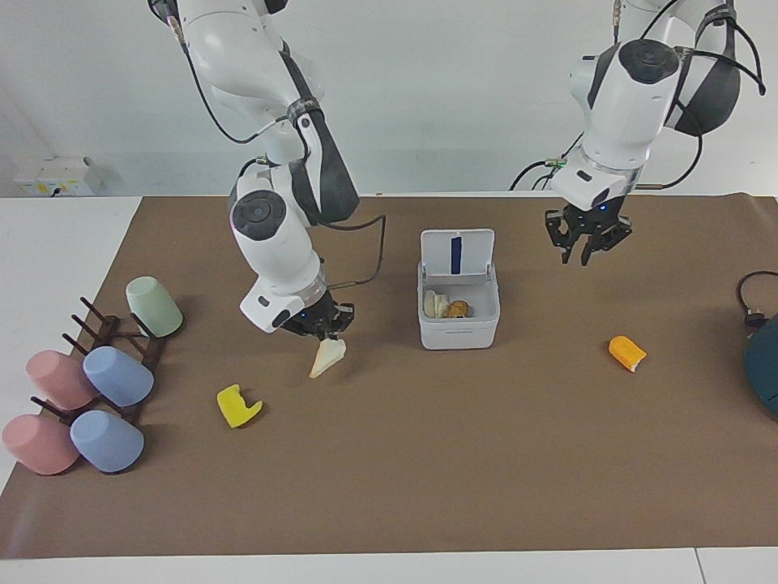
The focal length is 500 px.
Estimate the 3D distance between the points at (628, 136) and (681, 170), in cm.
164.6
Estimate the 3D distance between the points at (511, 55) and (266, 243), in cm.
131.1
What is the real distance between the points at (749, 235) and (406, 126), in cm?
117.4
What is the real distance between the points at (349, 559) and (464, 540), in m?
0.182
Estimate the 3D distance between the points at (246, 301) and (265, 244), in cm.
14.4
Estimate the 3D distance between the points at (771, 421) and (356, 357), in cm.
78.8
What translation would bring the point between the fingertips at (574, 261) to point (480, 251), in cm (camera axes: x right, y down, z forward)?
-15.1, -2.5, 10.0
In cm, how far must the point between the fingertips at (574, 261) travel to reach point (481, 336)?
22.7
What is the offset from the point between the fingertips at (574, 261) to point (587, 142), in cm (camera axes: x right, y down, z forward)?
-3.1, -14.4, -19.3
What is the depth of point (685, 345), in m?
1.002
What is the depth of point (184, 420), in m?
0.896
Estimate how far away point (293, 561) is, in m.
0.770
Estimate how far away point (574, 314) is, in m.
1.050
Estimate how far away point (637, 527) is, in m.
0.805
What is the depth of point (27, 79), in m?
1.597
